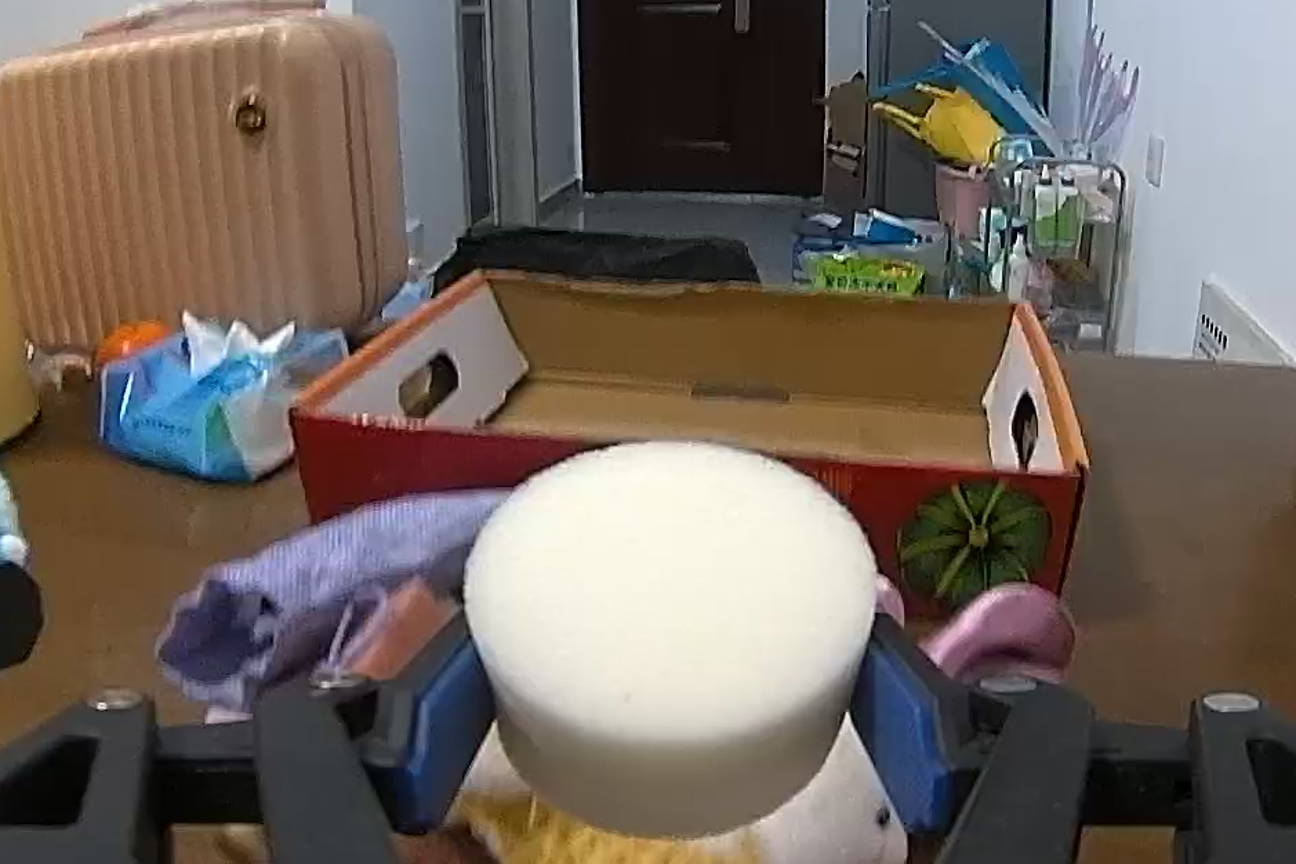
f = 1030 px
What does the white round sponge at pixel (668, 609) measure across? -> 0.048m
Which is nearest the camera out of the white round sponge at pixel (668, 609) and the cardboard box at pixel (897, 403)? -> the white round sponge
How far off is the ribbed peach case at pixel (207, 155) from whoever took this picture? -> 0.603m
